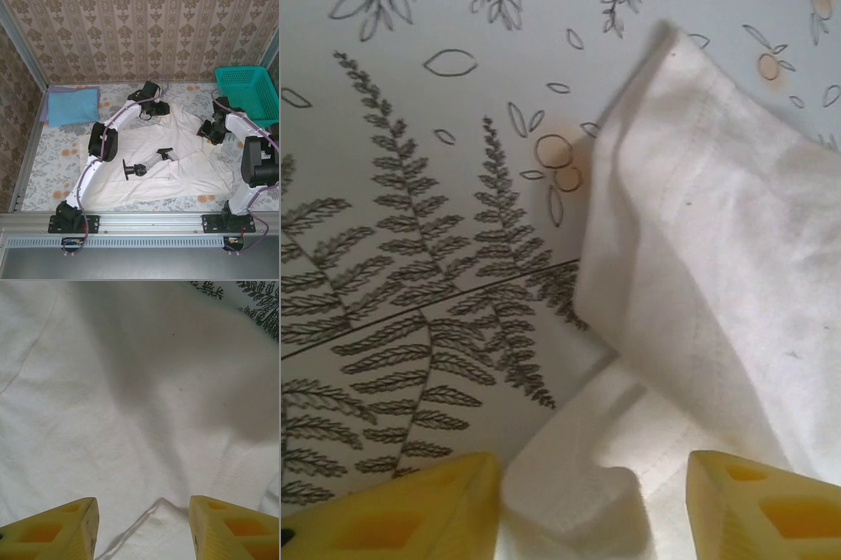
Compute the x-y correction (tool frame, no approach) needed to point the gripper at the fern-print cover at (x=337, y=272). Roughly is fine.

Left 45 millimeters and up 39 millimeters

How far does the hand have to reach forward to get level with the fern-print cover at (x=337, y=272)? Roughly is fine.

8 millimeters

